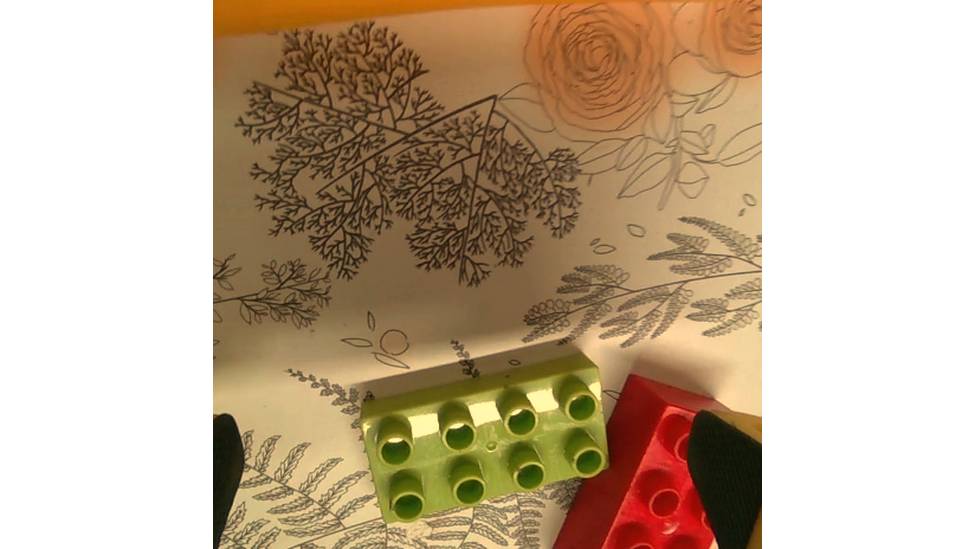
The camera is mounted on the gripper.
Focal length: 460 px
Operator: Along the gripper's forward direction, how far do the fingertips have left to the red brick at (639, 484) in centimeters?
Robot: 1.4
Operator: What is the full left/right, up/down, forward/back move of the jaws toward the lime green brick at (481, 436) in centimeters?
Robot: right: 0.5, then down: 2.0, then forward: 1.9
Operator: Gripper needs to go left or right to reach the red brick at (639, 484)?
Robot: right
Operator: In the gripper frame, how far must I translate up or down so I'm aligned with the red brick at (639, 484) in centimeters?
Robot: down: 3.2
